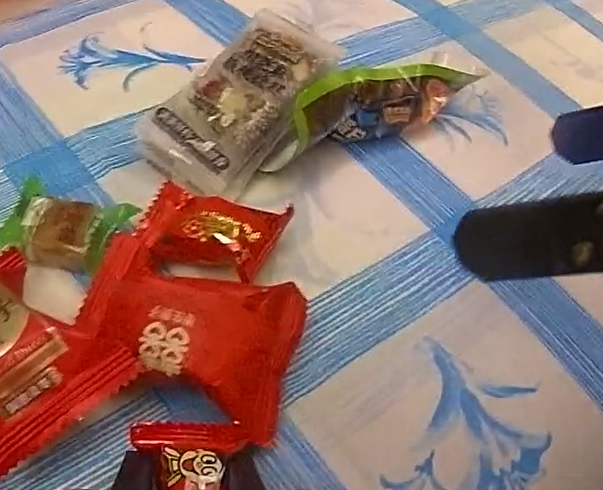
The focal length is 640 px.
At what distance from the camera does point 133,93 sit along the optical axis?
26.6 cm

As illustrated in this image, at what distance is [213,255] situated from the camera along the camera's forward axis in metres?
0.200

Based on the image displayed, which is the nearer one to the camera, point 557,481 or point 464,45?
point 557,481

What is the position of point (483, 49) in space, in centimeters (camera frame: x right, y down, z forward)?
(10.3, -10.8, 33.3)

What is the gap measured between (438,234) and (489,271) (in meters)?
0.067

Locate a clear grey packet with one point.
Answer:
(243, 100)

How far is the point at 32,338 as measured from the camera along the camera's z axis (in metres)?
0.150

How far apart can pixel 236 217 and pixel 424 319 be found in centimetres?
7.1

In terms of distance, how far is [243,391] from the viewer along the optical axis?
168mm

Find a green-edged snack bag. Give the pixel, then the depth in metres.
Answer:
(389, 100), 0.249 metres

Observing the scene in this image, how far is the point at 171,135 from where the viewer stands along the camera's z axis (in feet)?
0.746

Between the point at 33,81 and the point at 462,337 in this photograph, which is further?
the point at 33,81

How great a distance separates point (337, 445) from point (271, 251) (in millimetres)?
72

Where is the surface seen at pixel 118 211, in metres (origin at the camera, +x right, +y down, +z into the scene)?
(-0.060, -0.012, 0.207)

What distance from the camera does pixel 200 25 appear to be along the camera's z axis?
0.308m

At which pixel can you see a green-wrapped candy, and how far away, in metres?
[59, 224], 0.198 metres

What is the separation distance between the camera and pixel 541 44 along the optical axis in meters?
0.351

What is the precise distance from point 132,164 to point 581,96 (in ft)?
0.793

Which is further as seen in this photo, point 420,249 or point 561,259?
point 420,249

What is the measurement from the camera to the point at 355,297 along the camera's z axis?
214 mm
